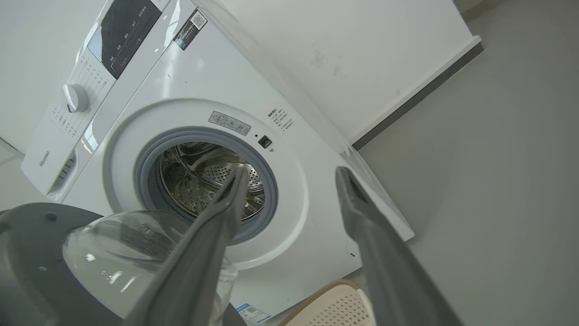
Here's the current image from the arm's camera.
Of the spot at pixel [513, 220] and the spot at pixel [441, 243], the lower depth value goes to the spot at pixel [513, 220].
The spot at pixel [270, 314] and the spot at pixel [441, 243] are 0.577 m apart.
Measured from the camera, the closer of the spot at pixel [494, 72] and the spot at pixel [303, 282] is the spot at pixel [303, 282].
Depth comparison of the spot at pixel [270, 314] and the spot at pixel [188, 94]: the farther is the spot at pixel [270, 314].
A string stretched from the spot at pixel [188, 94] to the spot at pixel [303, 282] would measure 0.594 m.
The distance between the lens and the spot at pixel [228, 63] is 0.394 m.
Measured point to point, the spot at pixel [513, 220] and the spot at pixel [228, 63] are 0.675 m apart.
